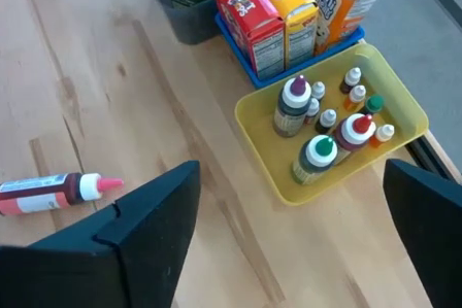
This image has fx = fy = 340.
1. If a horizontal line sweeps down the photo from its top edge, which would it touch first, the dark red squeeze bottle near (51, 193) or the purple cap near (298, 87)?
the purple cap
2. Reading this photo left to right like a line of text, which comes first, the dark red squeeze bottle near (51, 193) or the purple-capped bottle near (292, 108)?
the dark red squeeze bottle
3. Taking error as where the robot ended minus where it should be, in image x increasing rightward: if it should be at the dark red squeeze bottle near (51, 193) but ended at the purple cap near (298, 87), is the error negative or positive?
positive
